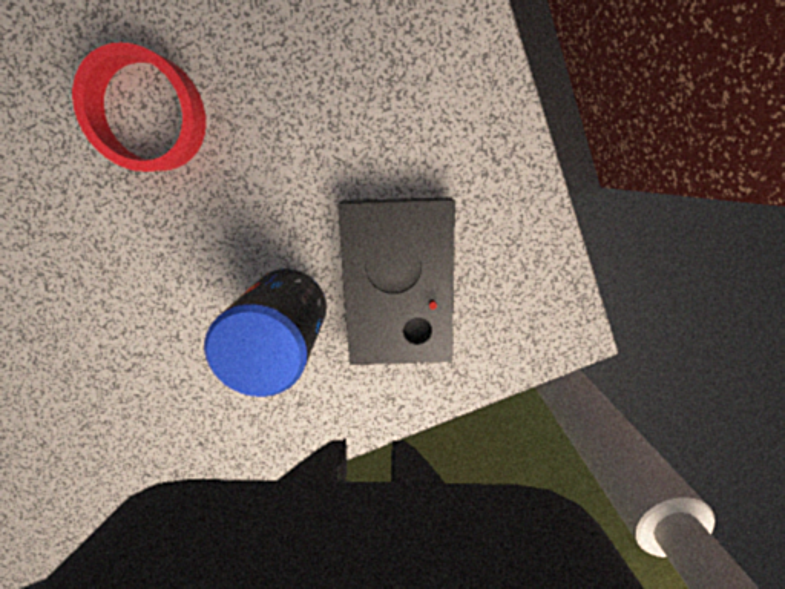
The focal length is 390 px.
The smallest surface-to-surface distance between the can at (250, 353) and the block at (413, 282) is 2.1 cm.
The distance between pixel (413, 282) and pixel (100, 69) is 30.0 cm.
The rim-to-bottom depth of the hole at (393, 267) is 0.5 cm.
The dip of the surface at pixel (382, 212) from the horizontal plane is 0°.
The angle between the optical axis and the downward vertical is 18°.
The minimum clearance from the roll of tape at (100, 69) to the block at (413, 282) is 12.7 cm.
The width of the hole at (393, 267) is 4.9 cm.
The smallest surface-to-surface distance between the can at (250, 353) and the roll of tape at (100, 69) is 11.6 cm.
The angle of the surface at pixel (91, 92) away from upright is 1°.
